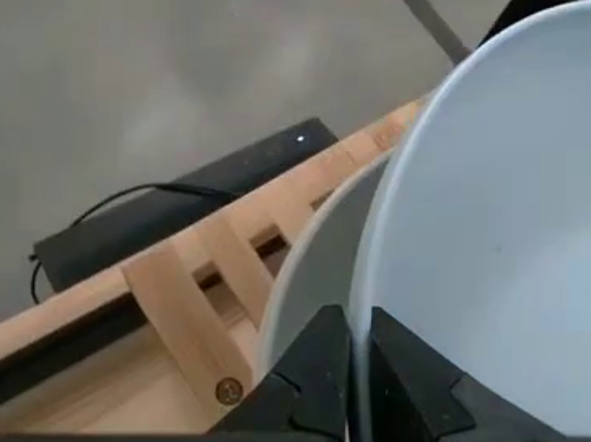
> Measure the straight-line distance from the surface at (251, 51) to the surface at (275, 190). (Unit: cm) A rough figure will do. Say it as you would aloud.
One hundred twenty centimetres
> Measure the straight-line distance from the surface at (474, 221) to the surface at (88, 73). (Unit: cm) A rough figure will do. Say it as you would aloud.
One hundred thirty-two centimetres
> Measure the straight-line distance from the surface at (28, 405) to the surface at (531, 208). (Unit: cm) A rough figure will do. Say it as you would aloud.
Twenty-two centimetres
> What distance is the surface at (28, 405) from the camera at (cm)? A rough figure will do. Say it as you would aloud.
Twenty-three centimetres
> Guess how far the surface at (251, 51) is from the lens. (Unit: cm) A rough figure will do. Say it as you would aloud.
One hundred thirty-seven centimetres
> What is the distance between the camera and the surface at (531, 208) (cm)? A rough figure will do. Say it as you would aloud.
Fourteen centimetres
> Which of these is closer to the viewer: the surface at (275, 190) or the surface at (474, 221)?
The surface at (474, 221)
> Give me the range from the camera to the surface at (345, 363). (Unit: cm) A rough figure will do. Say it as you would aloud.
Eight centimetres
